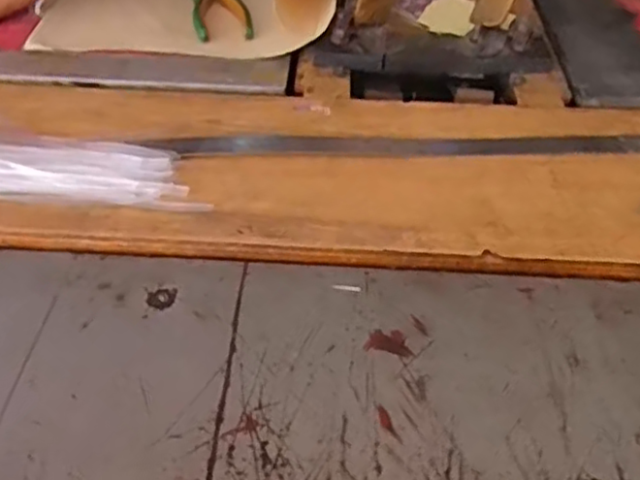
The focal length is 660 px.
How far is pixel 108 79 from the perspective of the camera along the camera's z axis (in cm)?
68.2

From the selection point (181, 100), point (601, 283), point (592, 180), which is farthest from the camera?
point (181, 100)

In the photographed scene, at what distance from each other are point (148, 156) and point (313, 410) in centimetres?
27.6

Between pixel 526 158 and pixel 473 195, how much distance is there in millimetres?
79

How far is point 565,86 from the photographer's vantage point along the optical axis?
68.8cm

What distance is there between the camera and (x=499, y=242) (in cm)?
51.6

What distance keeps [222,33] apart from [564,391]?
52.7 centimetres

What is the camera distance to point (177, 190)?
1.785ft

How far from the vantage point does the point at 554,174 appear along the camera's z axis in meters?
0.581

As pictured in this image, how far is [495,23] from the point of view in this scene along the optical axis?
0.695 metres

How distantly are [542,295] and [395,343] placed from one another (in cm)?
12.3

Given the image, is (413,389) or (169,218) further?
(169,218)

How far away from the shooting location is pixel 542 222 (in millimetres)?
534

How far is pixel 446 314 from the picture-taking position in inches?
18.85

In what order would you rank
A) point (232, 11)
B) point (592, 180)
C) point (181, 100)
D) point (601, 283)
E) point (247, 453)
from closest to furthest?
point (247, 453)
point (601, 283)
point (592, 180)
point (181, 100)
point (232, 11)

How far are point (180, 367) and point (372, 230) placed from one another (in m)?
0.187

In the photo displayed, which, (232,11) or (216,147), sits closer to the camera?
(216,147)

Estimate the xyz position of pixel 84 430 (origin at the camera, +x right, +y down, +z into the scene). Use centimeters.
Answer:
(-14.6, 11.8, 40.0)

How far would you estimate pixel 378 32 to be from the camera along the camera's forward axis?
72.5 cm

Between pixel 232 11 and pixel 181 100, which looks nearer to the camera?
pixel 181 100

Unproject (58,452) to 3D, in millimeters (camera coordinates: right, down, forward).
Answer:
(-157, 127, 386)

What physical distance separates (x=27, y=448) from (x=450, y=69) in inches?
21.79

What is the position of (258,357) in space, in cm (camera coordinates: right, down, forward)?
(-4.2, 8.0, 44.4)
